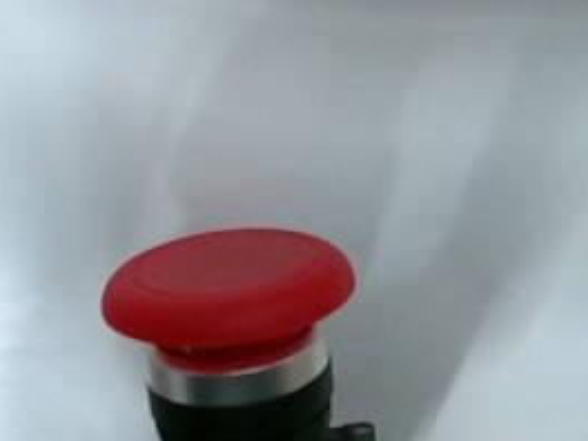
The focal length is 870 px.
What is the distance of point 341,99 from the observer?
143mm

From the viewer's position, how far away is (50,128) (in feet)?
0.476

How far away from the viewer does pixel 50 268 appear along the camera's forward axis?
6.03 inches

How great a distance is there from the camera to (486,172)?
5.90 inches

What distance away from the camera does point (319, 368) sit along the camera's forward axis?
134 millimetres

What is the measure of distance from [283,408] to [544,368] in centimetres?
6.8

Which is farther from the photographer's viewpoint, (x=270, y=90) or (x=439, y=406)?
(x=439, y=406)

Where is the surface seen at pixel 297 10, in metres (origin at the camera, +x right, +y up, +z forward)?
(0.001, 0.034, 0.137)

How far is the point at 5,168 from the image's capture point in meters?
0.147

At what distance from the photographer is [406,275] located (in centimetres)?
16.4

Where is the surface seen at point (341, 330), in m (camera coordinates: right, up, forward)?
(0.009, -0.021, 0.168)

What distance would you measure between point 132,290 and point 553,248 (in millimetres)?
81

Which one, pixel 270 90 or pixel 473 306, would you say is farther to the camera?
pixel 473 306

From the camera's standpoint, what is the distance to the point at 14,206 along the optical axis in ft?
0.490

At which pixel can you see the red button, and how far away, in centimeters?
(228, 290), 12.7 centimeters

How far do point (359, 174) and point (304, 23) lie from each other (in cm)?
2.8

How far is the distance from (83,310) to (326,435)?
0.048 meters
